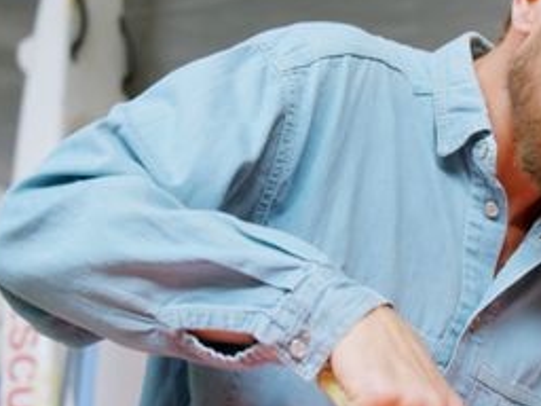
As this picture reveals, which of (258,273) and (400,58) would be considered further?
(400,58)

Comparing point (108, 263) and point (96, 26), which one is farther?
point (96, 26)

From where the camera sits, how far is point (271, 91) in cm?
103

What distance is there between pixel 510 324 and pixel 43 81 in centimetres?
246

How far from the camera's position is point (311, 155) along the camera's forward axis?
3.53 feet

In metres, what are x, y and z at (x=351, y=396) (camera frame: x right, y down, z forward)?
(0.05, 0.11, 0.81)

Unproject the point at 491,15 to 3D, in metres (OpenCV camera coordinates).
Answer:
(0.56, -0.47, 3.56)

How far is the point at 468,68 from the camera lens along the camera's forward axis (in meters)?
1.18

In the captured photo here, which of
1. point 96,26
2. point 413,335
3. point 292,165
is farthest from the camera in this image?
point 96,26

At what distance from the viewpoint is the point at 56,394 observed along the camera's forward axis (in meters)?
3.14

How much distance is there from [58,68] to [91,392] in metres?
0.84

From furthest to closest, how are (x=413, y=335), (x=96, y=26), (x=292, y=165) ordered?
(x=96, y=26) → (x=292, y=165) → (x=413, y=335)

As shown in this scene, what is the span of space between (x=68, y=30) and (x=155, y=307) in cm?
272

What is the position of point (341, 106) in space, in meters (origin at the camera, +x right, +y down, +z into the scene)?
(0.05, -0.07, 1.08)

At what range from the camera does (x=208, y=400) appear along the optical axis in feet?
3.49

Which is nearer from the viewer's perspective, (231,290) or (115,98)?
(231,290)

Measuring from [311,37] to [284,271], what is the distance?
282 mm

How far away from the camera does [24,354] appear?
3.18 metres

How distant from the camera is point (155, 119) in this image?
1.00 m

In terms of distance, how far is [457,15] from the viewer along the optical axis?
360 centimetres

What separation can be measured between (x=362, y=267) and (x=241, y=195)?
112 millimetres

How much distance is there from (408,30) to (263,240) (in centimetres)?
281

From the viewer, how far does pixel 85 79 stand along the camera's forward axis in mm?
3585
